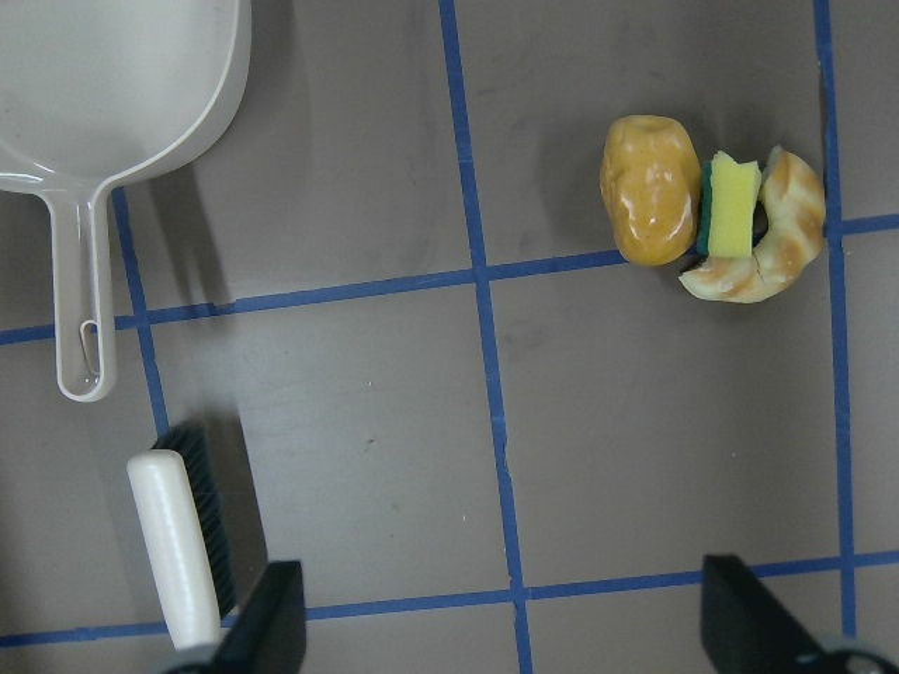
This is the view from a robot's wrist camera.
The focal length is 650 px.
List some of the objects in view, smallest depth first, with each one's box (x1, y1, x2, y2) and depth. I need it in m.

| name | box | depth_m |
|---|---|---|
| yellow sponge | [704, 152, 761, 258] | 0.372 |
| white brush | [128, 449, 222, 650] | 0.421 |
| white plastic pan | [0, 0, 250, 402] | 0.442 |

